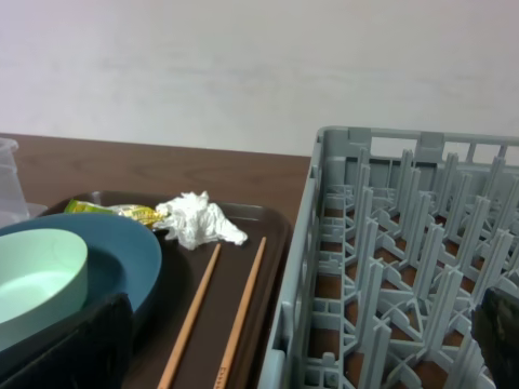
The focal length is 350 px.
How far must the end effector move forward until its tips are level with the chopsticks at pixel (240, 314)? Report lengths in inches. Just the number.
6.3

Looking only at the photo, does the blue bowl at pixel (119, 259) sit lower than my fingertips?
no

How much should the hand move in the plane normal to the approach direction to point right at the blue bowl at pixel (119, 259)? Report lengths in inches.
left: 7.1, down: 5.3

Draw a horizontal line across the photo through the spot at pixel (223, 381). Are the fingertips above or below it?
above

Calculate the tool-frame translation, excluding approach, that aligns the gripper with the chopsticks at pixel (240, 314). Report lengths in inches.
left: 2.0, down: 6.0

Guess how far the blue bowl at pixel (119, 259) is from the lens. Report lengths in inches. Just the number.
13.8

